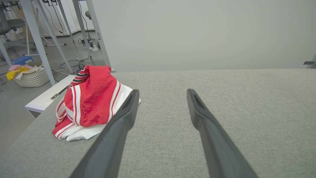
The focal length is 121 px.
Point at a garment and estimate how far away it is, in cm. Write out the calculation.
Pixel: (91, 101)
Edges: (60, 139), (111, 75)
Size in the image = √((111 - 60)² + (139 - 75)²) = 82 px
Physical size ≈ 17.1 cm
Distance = focal length · physical size / size in the image = 121 · 17.1 / 82 = 25.2 cm
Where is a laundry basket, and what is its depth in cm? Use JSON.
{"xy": [31, 76], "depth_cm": 96.4}
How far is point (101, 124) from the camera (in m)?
0.236
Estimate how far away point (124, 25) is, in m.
0.580
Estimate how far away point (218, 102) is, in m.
0.294
